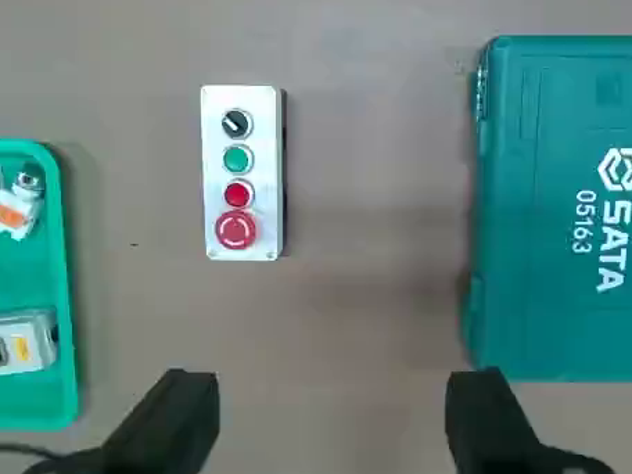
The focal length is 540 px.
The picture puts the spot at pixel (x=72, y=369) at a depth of 25 inches.
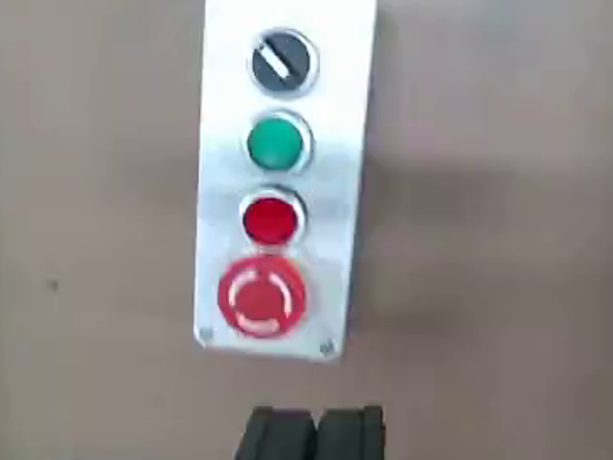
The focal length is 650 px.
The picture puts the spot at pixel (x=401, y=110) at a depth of 13 inches.
